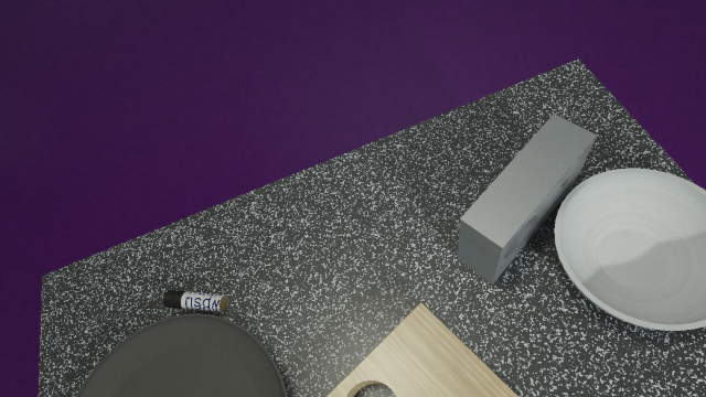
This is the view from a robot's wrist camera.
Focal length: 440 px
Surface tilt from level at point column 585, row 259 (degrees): 32°
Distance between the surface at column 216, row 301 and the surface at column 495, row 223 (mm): 284 millimetres
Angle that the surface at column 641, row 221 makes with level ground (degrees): 30°
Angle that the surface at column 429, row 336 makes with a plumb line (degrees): 90°
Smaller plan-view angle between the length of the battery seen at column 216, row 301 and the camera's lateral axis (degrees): 8°
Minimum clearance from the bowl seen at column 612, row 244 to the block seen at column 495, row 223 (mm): 6 millimetres
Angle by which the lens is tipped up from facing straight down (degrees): 31°
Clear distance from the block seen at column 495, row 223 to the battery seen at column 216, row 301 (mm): 242 millimetres
